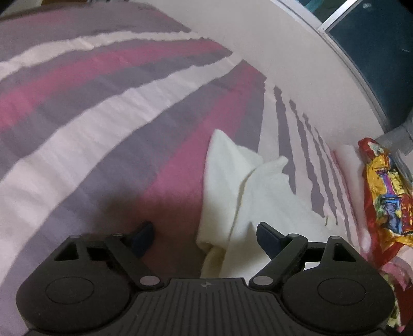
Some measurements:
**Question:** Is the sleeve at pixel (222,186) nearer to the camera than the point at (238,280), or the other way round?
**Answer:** Closer: the point at (238,280)

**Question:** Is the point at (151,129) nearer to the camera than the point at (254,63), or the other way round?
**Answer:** Closer: the point at (151,129)

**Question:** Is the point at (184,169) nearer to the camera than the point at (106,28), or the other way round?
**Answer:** Closer: the point at (184,169)

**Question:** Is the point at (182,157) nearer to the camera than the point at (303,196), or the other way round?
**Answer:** Closer: the point at (182,157)

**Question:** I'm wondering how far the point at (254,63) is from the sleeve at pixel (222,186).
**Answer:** They're about 888 mm apart.

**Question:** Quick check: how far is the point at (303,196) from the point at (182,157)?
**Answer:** Best guess: 252 mm.

